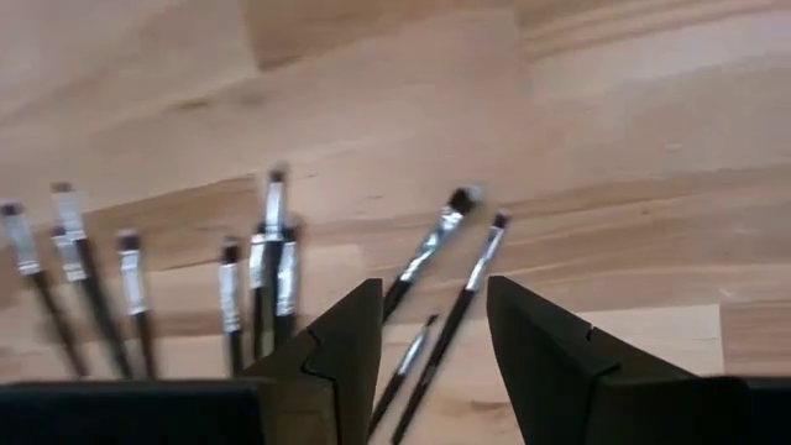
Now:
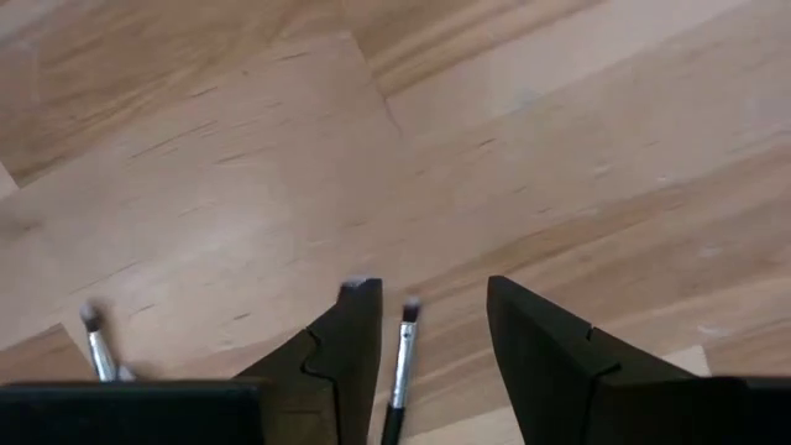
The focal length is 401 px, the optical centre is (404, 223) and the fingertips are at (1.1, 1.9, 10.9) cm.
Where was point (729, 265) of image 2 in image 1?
[758, 244]
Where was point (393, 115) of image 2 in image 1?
[529, 75]
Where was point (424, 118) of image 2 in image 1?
[551, 81]
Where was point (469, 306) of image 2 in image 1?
[550, 228]
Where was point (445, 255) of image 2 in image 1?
[539, 184]
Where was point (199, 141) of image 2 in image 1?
[385, 66]
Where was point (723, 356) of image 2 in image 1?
[735, 318]
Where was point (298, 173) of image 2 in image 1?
[447, 102]
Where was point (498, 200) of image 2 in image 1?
[589, 152]
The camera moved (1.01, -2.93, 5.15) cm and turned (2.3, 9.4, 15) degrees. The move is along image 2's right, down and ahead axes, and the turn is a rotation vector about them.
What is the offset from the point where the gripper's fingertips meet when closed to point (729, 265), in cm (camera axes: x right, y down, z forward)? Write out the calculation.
In image 1: (758, 244)
Lens distortion: small
Corrected for the turn = (758, 244) rotated by (-2.3, -9.4, -15) degrees = (651, 183)
Shift in y = 183 - 265 = -82 px
Pixels from centre = 183 - 223 = -40 px
Depth = (focal length × move down - pixels from centre × move ahead) / shift = (401 × (-2.93) - (-40) × 5.15) / (-82) = (-1174.93 - (-206)) / (-82) = -968.93 / (-82) = 11.8 cm
Right of the camera ≈ 9.7 cm
Down from the camera ≈ 1.3 cm
From the fingertips = (right, down, depth) - fingertips = (9.7, 1.3, 11.8) - (1.1, 1.9, 10.9) = (8.6, -0.6, 0.9) cm
Between the fingers? no
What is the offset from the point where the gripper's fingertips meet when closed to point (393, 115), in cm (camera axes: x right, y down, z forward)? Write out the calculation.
In image 1: (529, 75)
Lens distortion: small
Corrected for the turn = (529, 75) rotated by (-2.3, -9.4, -15) degrees = (421, 79)
Shift in y = 79 - 115 = -36 px
Pixels from centre = 79 - 223 = -144 px
Depth = (focal length × move down - pixels from centre × move ahead) / shift = (401 × (-2.93) - (-144) × 5.15) / (-36) = (-1174.93 - (-741.6)) / (-36) = -433.33 / (-36) = 12.0 cm
Right of the camera = (x - centre x) × depth / focal length = (393 - 404) × 12.0 / 401 = -0.3 cm
Down from the camera = (y - centre y) × depth / focal length = (115 - 223) × 12.0 / 401 = -3.2 cm
From the fingertips = (right, down, depth) - fingertips = (-0.3, -3.2, 12.0) - (1.1, 1.9, 10.9) = (-1.4, -5.1, 1.1) cm
Between the fingers? no
